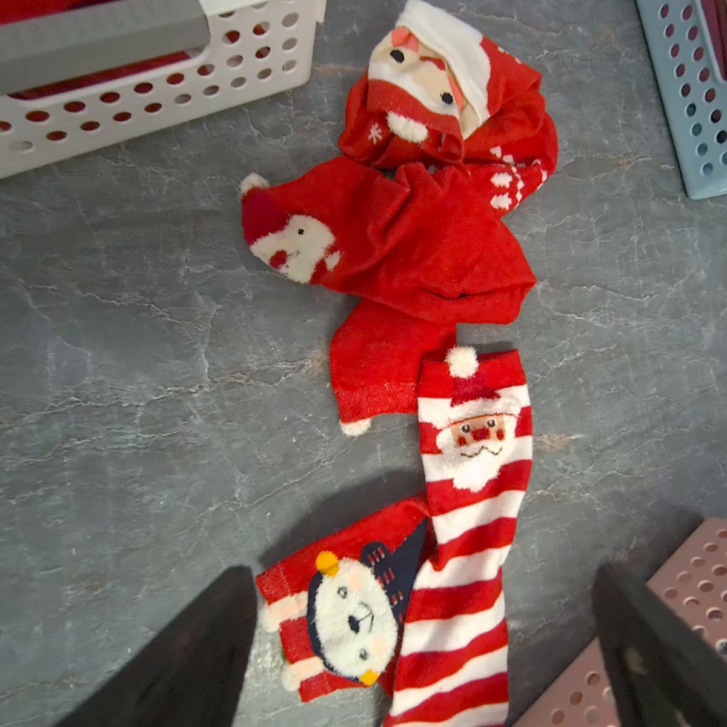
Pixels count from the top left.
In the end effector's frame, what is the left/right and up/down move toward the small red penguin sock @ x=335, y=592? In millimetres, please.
left: 42 millimeters, down: 113 millimeters
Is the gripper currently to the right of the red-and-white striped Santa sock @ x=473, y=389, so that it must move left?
no
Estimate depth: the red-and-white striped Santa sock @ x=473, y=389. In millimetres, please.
~256 millimeters
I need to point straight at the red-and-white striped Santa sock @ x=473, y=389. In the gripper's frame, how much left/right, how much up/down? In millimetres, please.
right: 36 millimeters, down: 44 millimeters
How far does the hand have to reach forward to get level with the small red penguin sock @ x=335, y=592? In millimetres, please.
~79 millimeters
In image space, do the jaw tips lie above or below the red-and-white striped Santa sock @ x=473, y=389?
below
